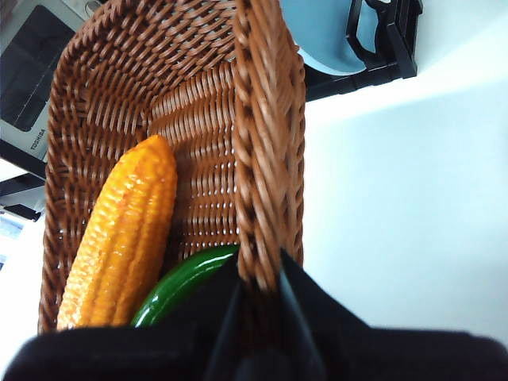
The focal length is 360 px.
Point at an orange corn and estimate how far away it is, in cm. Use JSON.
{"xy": [117, 265], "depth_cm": 19.3}
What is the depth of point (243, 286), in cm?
10.7
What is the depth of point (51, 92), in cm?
24.3
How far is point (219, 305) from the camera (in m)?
0.089
